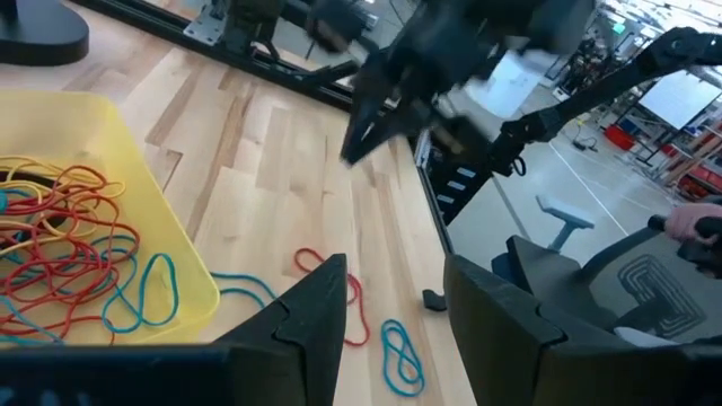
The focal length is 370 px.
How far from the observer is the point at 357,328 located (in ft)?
1.189

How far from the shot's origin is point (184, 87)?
1.728 ft

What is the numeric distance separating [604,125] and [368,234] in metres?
5.415

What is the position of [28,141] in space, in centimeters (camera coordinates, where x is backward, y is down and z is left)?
(-33.9, -6.1, 31.4)

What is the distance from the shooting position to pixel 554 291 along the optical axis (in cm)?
131.9

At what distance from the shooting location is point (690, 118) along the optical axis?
4184 mm

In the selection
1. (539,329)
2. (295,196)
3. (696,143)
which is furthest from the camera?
(696,143)

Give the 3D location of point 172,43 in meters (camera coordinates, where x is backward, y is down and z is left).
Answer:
(-0.598, -0.270, 0.317)

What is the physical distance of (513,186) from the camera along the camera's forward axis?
3.000 m

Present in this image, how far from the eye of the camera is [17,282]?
0.253 meters

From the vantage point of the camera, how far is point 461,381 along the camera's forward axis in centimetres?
37.3

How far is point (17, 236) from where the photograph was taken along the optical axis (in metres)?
0.266

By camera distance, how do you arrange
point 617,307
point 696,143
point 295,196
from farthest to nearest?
1. point 696,143
2. point 617,307
3. point 295,196

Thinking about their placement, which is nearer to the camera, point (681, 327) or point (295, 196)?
point (295, 196)

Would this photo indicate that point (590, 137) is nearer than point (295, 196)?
No

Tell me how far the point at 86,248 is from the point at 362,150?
0.232 m

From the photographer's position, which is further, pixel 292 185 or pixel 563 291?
pixel 563 291

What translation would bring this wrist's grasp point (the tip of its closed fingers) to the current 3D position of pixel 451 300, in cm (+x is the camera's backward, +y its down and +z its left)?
(1.1, 0.6, -1.3)

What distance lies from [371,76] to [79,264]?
0.891 ft

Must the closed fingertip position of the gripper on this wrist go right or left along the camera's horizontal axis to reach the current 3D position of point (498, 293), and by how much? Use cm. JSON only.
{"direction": "right", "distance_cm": 1.9}

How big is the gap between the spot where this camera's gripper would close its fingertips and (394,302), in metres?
0.314

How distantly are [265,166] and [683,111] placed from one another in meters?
5.464

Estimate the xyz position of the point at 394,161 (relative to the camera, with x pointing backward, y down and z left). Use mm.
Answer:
(-654, -80, -54)

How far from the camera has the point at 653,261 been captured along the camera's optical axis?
4.306 ft

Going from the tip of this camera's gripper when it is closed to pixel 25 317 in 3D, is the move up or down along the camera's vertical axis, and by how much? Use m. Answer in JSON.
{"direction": "down", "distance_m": 0.055}

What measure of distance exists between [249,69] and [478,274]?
2.146ft

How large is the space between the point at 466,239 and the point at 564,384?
2105 millimetres
